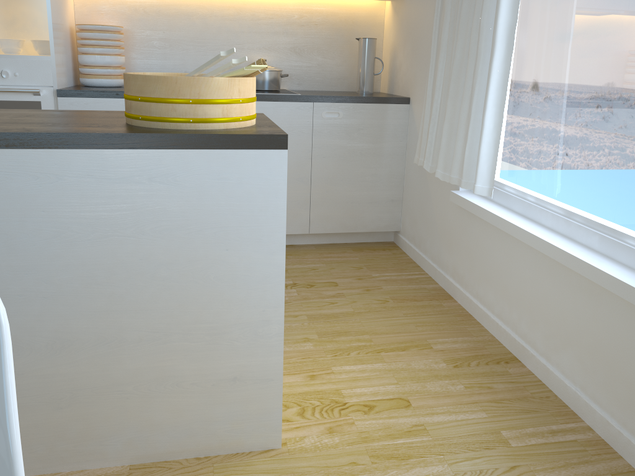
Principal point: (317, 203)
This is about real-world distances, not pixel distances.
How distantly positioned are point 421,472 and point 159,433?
0.76 meters

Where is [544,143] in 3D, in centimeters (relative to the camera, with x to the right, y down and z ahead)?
(91, -24, 219)

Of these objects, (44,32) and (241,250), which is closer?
(241,250)

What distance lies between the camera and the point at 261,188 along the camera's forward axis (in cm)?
145

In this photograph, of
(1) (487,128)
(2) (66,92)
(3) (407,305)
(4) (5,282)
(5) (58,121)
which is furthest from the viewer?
(2) (66,92)

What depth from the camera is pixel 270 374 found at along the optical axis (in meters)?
1.59

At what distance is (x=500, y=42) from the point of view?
221cm

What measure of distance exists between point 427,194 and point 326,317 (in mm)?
1006

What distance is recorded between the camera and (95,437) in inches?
60.1

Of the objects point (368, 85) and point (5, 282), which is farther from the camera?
point (368, 85)

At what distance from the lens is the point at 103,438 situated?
153 cm

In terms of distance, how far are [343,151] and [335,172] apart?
0.14 metres

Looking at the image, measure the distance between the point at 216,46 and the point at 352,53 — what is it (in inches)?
36.5

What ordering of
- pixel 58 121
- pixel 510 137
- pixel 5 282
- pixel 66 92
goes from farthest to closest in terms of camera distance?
pixel 66 92 > pixel 510 137 > pixel 58 121 > pixel 5 282

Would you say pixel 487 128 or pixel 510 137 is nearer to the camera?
pixel 487 128

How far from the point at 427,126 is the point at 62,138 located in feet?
6.59

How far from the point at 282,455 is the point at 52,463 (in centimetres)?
64

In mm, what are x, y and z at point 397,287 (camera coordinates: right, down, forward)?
(424, 444, 2901)

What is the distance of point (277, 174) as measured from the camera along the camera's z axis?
4.74ft

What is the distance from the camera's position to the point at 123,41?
3331mm

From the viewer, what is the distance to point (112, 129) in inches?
55.4

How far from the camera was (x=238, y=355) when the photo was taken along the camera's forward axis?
5.10 ft

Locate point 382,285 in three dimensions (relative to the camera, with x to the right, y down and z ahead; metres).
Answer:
(0.34, 0.44, 2.92)
